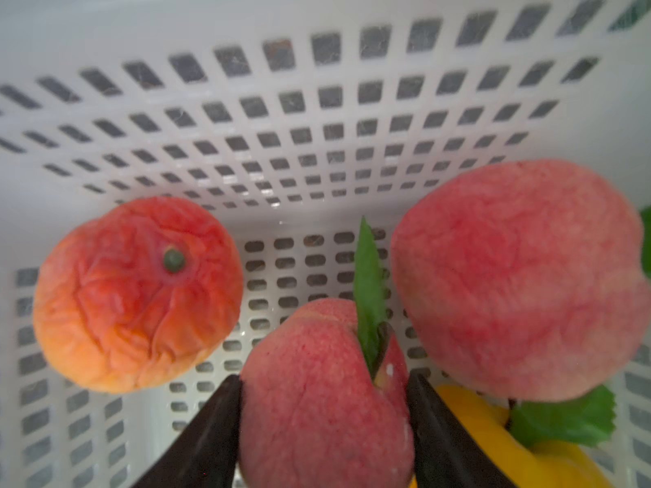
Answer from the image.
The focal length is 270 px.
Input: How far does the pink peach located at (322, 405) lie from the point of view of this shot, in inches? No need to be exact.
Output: 3 in.
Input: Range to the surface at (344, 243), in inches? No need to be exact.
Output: 6 in.
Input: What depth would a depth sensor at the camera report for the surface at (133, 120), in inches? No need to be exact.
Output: 3 in.
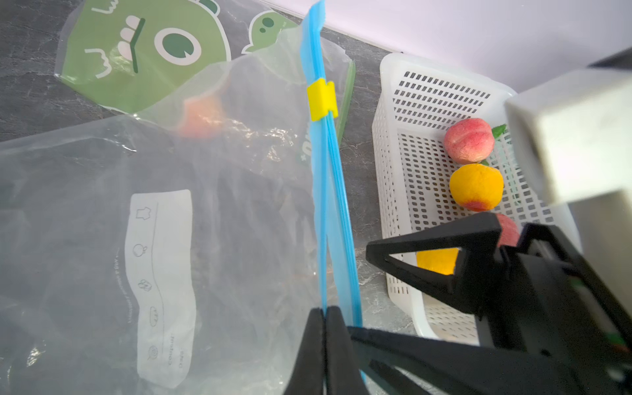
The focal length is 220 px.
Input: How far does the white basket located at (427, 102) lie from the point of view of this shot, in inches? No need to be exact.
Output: 15 in.
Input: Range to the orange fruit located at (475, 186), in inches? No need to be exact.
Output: 13 in.
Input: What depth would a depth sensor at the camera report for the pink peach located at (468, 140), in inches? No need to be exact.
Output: 14 in.
